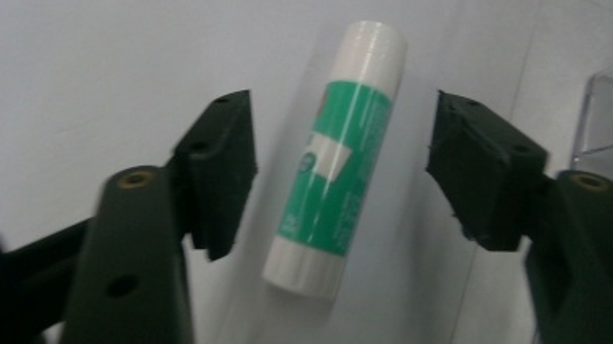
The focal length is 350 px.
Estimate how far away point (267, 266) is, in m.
0.114
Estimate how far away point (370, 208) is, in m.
0.136
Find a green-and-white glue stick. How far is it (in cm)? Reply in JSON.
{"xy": [306, 256], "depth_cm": 10.7}
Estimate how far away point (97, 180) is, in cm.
13.2
